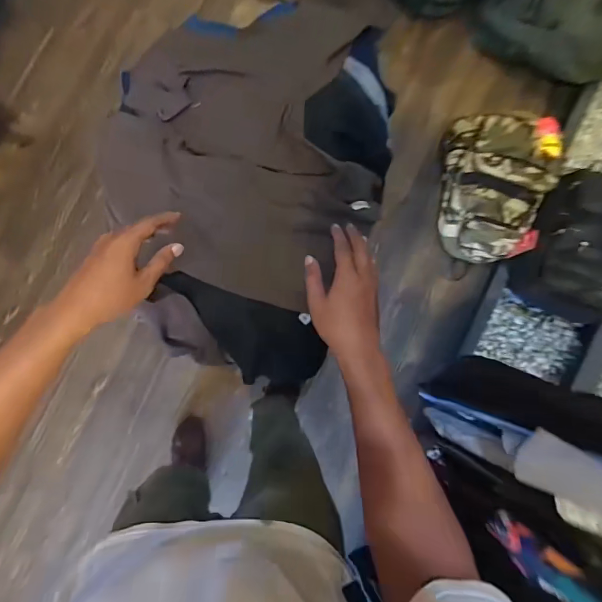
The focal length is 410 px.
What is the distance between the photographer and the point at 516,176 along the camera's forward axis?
3.834 ft

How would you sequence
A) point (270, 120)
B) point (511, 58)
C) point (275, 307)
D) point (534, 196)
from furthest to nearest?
point (511, 58) → point (534, 196) → point (275, 307) → point (270, 120)

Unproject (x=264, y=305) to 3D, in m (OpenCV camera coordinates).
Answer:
(-0.071, 0.010, 0.803)

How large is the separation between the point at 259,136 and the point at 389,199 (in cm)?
76.3

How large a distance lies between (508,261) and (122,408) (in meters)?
1.331

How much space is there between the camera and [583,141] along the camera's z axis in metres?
1.409

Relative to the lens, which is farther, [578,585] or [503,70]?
[503,70]

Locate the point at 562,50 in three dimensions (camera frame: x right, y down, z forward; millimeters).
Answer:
(838, -803, 1325)

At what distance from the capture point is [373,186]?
84.7 centimetres

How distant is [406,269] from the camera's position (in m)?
1.420

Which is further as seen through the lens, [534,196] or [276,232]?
[534,196]

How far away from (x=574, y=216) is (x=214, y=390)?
1227mm

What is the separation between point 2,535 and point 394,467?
143.3cm

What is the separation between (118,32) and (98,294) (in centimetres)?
126.1

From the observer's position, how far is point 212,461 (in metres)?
1.309

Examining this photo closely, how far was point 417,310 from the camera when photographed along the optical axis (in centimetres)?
142.4

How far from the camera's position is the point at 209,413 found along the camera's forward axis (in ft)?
4.324

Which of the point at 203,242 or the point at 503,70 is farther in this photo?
the point at 503,70

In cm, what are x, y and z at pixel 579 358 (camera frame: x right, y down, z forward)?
(90.5, 18.8, 134.3)

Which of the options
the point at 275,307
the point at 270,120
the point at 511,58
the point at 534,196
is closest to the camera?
the point at 270,120

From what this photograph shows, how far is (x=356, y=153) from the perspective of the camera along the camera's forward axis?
30.83 inches

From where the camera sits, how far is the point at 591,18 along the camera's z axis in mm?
1259
